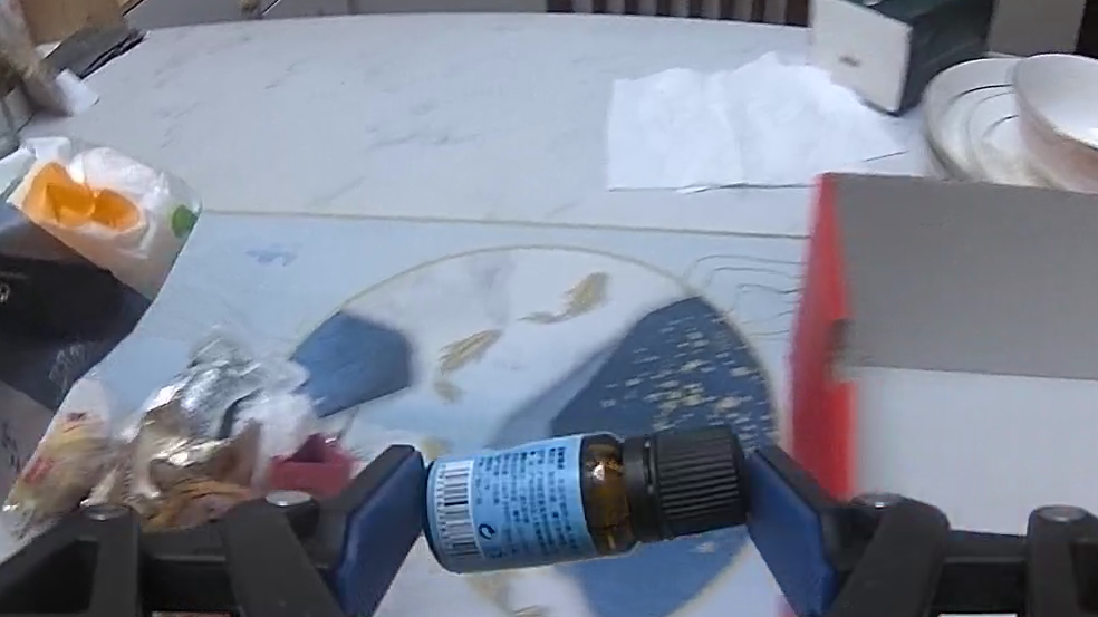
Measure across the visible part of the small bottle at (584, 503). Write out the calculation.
Real size ≈ 2.2 cm
Opposite edges: (574, 437), (593, 557)
Apparent size = √((593 - 574)² + (557 - 437)²) = 121 px
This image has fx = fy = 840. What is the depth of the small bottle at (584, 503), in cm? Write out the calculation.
Distance = focal length · real size / apparent size = 840 · 2.2 / 121 = 15.3 cm
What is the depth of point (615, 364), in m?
0.402
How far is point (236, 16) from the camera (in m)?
1.041
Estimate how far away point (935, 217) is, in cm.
32.9
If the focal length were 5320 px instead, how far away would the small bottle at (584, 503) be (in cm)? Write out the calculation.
Distance = focal length · real size / apparent size = 5320 · 2.2 / 121 = 96.7 cm
